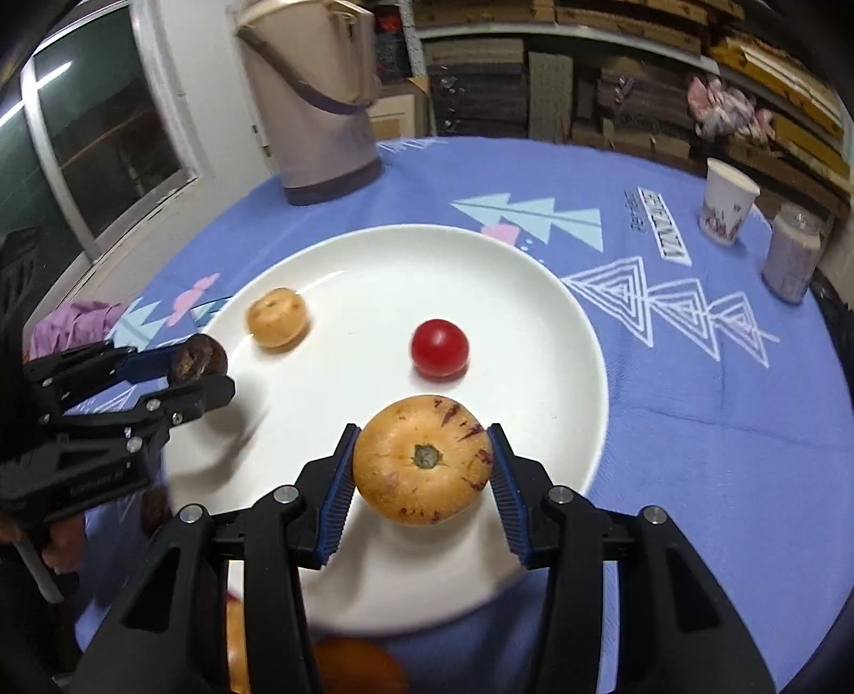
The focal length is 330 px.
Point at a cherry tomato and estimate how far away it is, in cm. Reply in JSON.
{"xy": [440, 347], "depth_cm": 16.7}
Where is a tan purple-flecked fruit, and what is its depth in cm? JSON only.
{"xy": [421, 458], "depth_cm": 9.8}
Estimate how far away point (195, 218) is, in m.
1.032
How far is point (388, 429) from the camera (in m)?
0.102
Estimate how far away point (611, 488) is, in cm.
13.4
